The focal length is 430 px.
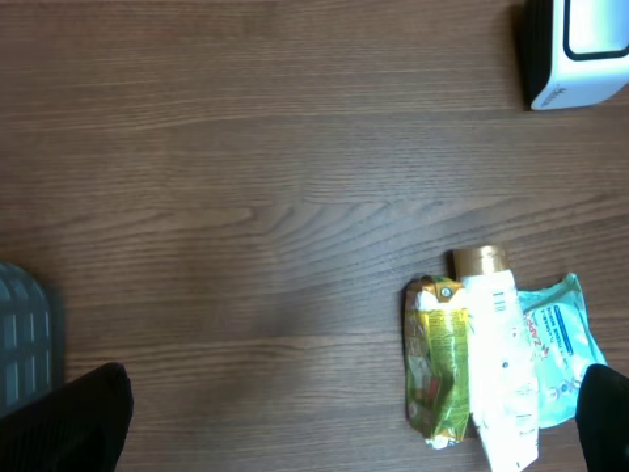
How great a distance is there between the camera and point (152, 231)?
0.41 metres

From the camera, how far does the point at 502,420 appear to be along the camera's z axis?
0.36 meters

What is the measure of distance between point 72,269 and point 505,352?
39.8cm

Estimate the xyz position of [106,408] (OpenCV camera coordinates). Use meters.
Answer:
(-0.042, 0.035, 0.089)

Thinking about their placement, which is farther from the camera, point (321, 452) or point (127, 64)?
point (127, 64)

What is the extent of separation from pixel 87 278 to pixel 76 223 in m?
0.05

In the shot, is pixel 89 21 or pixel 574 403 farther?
pixel 89 21

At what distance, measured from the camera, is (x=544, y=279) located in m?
0.41

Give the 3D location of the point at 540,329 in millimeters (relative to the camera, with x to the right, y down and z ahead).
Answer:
(210, 87, 379)

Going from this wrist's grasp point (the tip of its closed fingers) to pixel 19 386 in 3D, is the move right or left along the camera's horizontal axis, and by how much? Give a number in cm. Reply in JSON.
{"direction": "left", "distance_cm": 21.3}

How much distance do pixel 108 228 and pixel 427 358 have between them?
313 millimetres

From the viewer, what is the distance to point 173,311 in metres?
0.40

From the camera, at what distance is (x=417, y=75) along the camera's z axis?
1.407 feet

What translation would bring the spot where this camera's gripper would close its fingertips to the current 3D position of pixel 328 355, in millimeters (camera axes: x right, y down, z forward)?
(7, 79, 306)

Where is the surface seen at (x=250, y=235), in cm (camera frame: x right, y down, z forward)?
(-5.9, -0.1, 41.0)

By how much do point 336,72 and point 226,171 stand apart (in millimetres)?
148

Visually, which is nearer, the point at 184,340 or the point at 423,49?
the point at 184,340

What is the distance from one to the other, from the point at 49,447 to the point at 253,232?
0.34 meters

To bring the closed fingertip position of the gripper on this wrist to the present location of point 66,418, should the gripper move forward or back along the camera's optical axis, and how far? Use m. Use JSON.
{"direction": "back", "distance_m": 0.018}

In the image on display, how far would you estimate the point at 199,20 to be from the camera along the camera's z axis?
0.43 m

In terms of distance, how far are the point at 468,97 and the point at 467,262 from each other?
176 mm

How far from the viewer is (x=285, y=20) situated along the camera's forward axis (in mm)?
431

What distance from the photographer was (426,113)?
425 millimetres

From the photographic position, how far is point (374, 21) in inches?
17.06

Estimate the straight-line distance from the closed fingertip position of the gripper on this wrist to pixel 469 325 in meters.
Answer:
0.30
